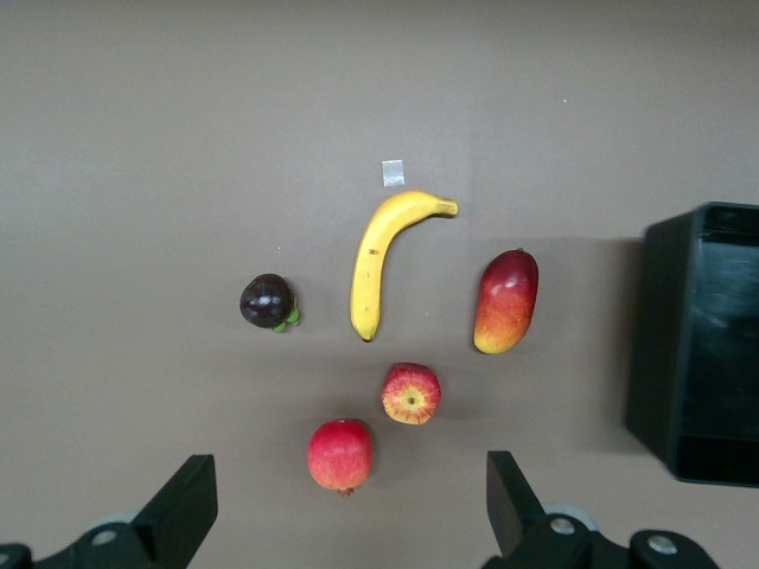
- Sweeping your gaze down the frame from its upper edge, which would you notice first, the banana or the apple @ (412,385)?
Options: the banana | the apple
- the banana
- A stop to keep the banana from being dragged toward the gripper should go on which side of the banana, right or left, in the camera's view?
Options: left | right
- left
